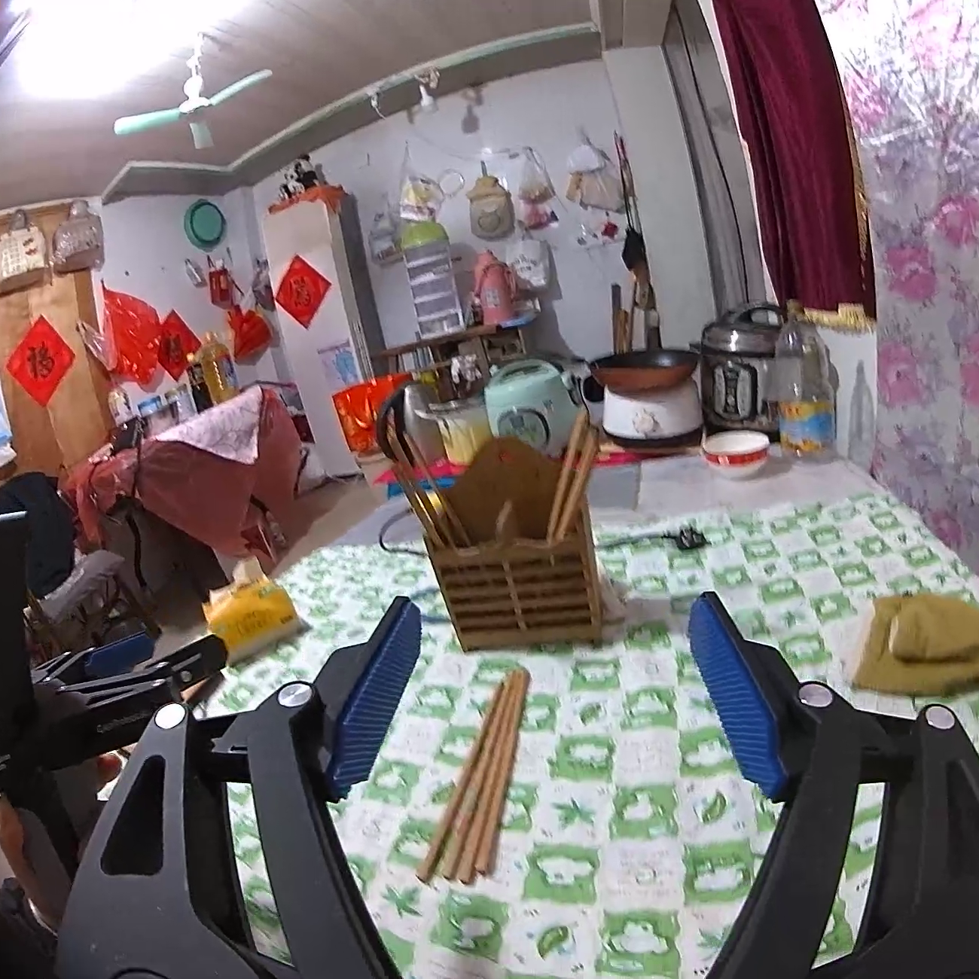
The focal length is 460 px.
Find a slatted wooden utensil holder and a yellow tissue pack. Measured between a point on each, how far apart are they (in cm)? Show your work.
Slatted wooden utensil holder: at (510, 590), depth ≈ 41.0 cm
Yellow tissue pack: at (251, 613), depth ≈ 45.3 cm
Offset across the image ≈ 33.0 cm
Depth offset = 45.3 − 41.0 = 4.3 cm
Distance = √(offset across the image² + depth offset²) = √(33.0² + 4.3²) = 33.3 cm
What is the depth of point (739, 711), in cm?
8.7
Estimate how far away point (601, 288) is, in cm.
235.4
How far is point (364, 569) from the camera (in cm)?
66.2
